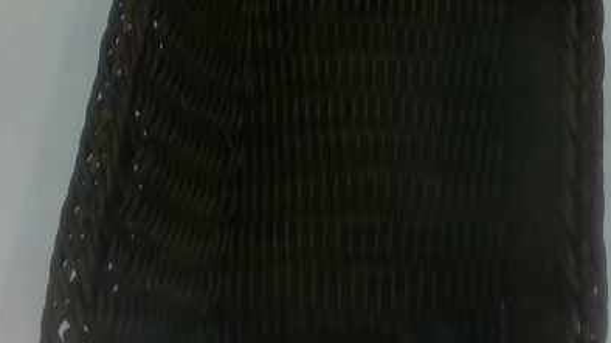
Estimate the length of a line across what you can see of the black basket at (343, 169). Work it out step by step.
Physical span ≈ 20.0 cm
Edges: (89, 103), (602, 141)
Span in the image = √((602 - 89)² + (141 - 103)²) = 514 px
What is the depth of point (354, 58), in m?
0.471
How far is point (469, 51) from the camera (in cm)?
46.9
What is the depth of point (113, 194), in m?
0.367
